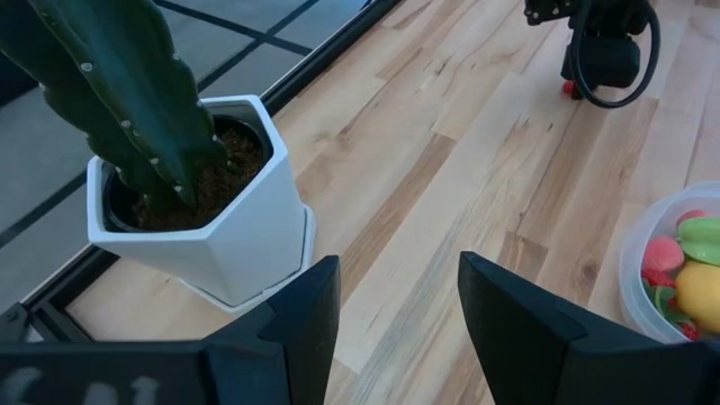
- TCP to the yellow pear-shaped toy fruit at column 699, row 277 along tool axis: 5.8 inches
- pre-approach TCP alignment for the yellow pear-shaped toy fruit at column 699, row 277: 9.8 inches to the right; 3.6 inches down
- the ribbed green cactus at column 110, row 33 side relative to gripper (left/right): left
- remaining stroke from the jaw tips to the tiny red strawberry at column 658, row 279: 6.1 inches
- the tiny red strawberry at column 658, row 279 left/right of gripper: right
- the white hexagonal pot at column 236, row 259 lateral offset from jaws: 3.8 inches to the left
